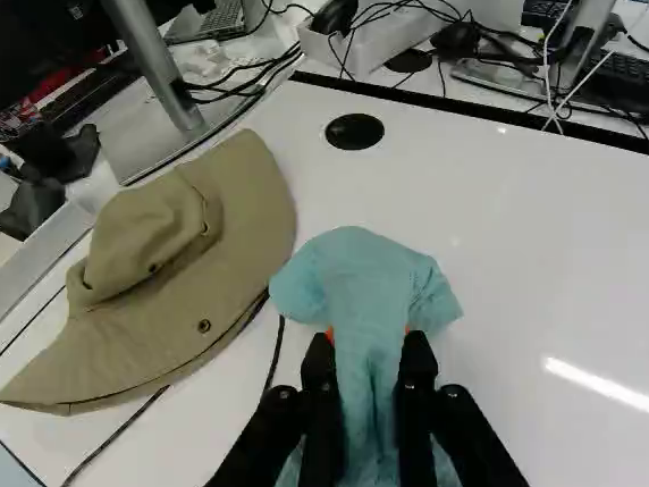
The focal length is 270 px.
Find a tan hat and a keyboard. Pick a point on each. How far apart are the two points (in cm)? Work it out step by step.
Tan hat: pixel (190, 244), depth ≈ 25.2 cm
Keyboard: pixel (641, 84), depth ≈ 36.2 cm
Offset across the image ≈ 60.0 cm
Depth offset = 36.2 - 25.2 = 11.0 cm
Total distance = √(offset across the image² + depth offset²) = √(60.0² + 11.0²) = 61.0 cm
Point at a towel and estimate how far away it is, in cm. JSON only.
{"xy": [356, 283], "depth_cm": 14.8}
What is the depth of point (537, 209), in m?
0.311
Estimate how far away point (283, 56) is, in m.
0.592
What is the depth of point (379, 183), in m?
0.342
